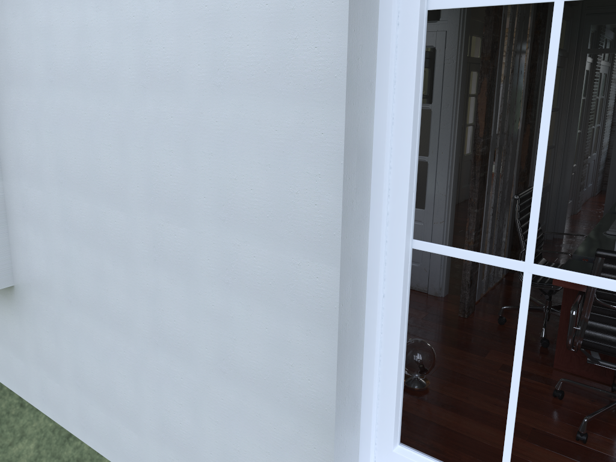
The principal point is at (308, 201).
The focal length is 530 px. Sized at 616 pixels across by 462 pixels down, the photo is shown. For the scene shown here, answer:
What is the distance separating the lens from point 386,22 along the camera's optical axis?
1.19 m

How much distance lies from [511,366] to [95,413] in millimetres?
2510

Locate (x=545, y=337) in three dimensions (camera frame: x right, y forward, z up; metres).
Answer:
(1.65, 3.70, -0.95)

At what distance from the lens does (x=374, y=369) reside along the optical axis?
53.9 inches

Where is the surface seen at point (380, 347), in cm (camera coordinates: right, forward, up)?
(19, 136, -37)

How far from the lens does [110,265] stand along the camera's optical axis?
2271 mm

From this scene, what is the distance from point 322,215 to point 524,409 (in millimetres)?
2177

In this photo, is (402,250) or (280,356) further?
(280,356)

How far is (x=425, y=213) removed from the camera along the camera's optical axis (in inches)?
177

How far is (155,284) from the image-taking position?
6.89 feet

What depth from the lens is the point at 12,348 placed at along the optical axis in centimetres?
301

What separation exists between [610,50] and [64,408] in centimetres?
606

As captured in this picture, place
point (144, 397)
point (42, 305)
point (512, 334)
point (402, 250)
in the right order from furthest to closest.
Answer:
point (512, 334) → point (42, 305) → point (144, 397) → point (402, 250)

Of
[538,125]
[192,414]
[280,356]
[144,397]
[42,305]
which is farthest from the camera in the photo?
[538,125]

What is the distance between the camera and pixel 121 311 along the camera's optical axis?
7.47ft

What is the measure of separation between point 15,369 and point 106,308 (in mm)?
1153

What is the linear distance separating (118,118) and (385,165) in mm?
1247

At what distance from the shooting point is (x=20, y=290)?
2.83 meters

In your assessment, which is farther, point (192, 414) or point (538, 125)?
point (538, 125)

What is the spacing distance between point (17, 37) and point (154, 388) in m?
1.68

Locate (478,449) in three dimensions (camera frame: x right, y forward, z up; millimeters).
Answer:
(853, 2664, -1243)

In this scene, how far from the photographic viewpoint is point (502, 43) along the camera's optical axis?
13.2 feet

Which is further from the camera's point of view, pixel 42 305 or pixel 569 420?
pixel 569 420
